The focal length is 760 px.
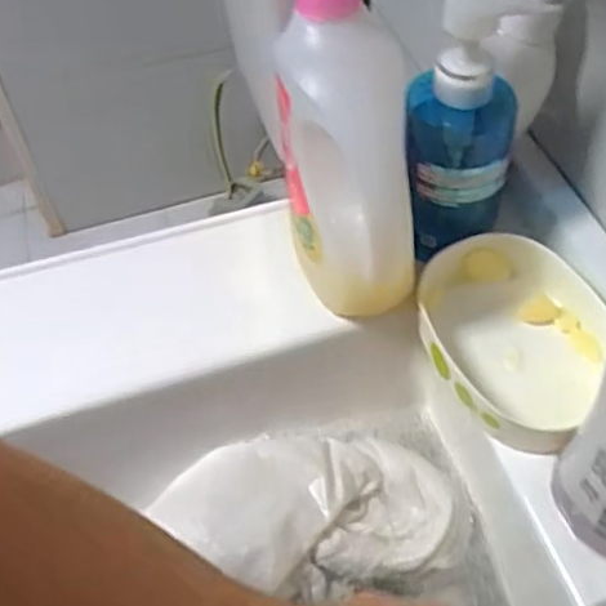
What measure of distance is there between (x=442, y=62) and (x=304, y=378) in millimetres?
224

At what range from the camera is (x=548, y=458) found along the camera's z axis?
0.439 metres

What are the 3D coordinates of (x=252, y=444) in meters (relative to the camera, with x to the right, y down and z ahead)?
(-0.032, 0.092, 0.519)

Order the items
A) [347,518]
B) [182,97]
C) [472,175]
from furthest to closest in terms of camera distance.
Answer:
[182,97], [347,518], [472,175]

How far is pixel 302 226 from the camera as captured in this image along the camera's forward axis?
482 millimetres

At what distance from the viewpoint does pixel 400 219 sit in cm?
43.4

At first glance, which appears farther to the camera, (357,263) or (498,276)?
(498,276)

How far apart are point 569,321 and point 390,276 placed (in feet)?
0.418

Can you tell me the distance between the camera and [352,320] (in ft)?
1.627

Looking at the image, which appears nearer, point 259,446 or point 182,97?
point 259,446

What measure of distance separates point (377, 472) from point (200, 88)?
144.2 centimetres

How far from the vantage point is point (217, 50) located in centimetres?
165.2

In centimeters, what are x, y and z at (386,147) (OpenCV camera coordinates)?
(4.6, -8.6, 41.1)

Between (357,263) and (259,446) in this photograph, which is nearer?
(357,263)

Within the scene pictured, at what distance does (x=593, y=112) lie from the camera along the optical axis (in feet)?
1.546

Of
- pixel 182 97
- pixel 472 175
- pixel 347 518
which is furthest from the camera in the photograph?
pixel 182 97

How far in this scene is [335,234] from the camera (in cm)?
44.3

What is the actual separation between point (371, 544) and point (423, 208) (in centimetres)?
21.6

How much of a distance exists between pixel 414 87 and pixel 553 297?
0.166 m

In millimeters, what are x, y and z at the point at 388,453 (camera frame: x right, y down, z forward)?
(58, 99, 518)

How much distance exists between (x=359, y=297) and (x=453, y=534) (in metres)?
0.157

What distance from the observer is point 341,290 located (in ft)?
1.555

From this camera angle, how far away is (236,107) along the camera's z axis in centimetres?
181.1
